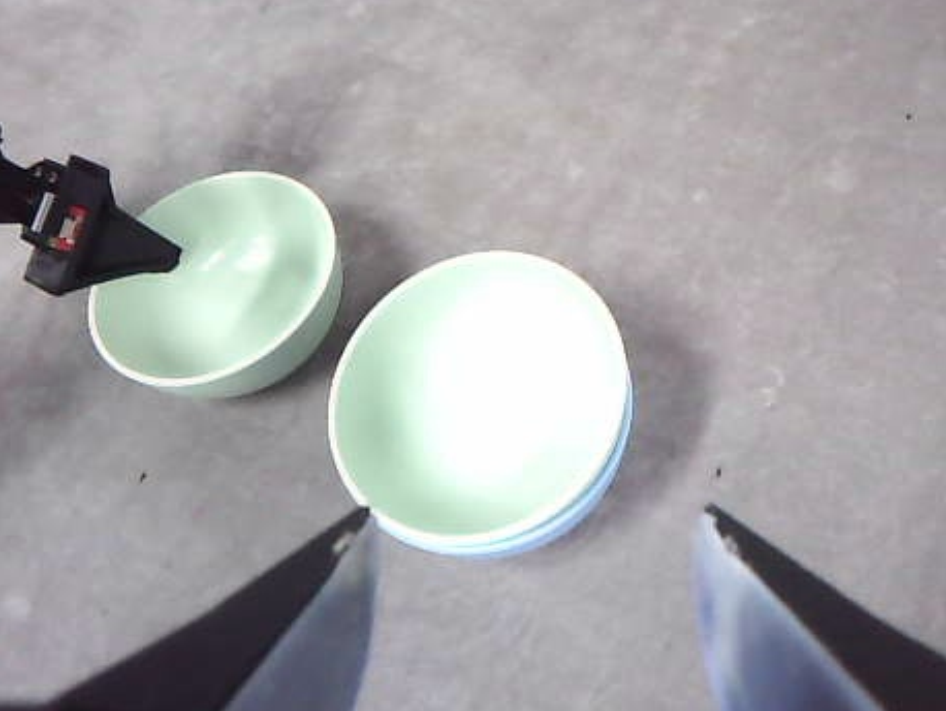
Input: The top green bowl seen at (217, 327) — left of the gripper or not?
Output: Yep.
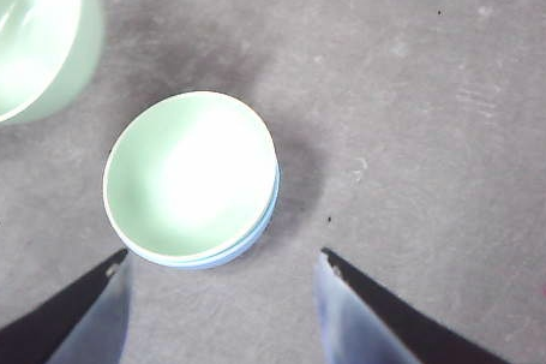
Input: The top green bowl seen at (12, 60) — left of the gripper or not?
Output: Yep.
